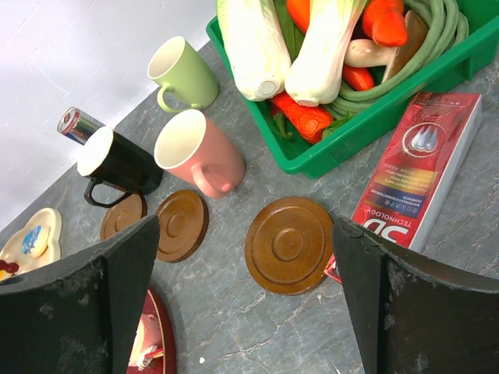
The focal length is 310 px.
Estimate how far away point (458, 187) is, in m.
0.273
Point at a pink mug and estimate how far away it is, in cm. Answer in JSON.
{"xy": [214, 159], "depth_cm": 36.2}
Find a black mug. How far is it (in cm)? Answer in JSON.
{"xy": [111, 161], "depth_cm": 44.0}
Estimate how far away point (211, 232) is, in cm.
41.5
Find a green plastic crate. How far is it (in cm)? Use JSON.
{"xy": [458, 60], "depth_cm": 26.1}
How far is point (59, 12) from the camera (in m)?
0.550
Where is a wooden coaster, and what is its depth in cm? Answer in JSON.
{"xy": [288, 251], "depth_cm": 33.4}
